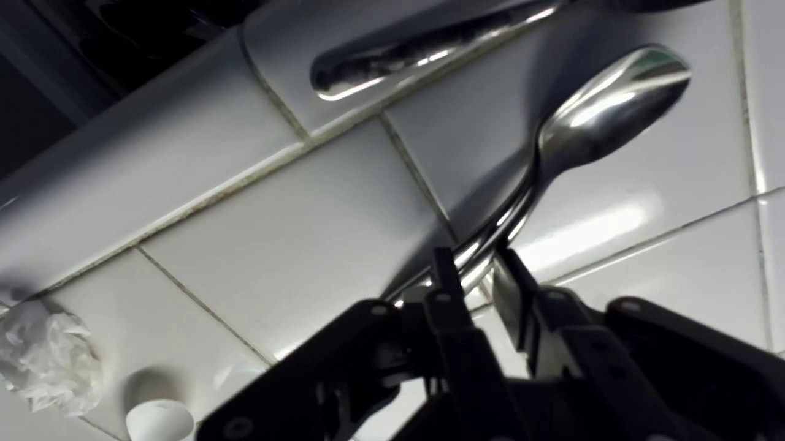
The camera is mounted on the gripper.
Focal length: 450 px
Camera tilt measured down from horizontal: 55°
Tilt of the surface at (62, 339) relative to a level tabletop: 88°
